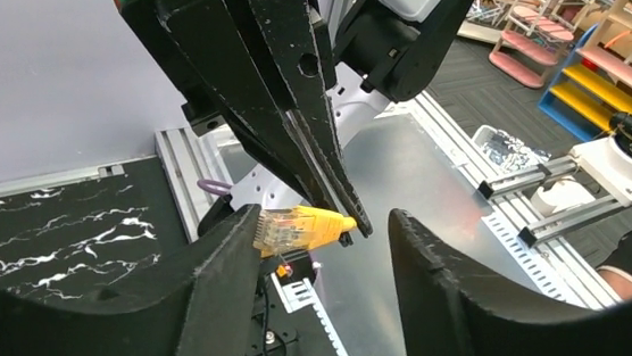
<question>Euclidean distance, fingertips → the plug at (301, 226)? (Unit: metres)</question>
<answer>0.010 metres</answer>
